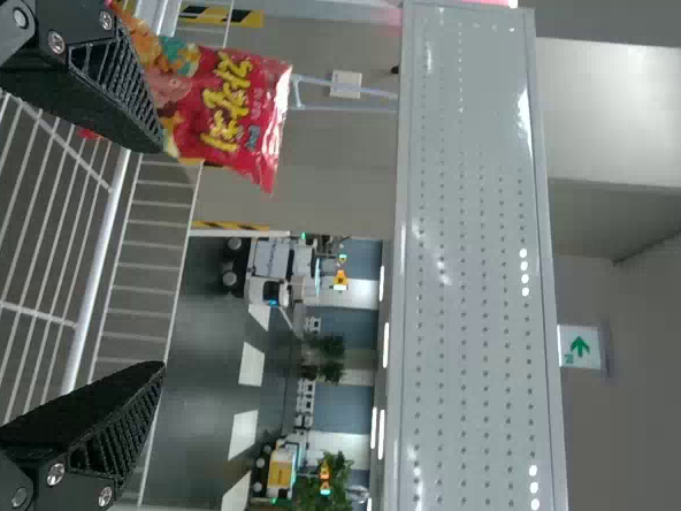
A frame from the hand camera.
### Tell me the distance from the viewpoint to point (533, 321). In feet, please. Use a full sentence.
From the viewpoint of this photo, point (533, 321) is 1.7 feet away.

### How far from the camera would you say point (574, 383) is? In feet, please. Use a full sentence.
Measured from the camera, point (574, 383) is 7.9 feet away.

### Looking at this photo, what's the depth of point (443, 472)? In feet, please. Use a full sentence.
From where the picture was taken, point (443, 472) is about 1.5 feet away.

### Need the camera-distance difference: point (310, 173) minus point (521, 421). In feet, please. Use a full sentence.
Point (310, 173) is farther from the camera than point (521, 421) by 4.3 feet.

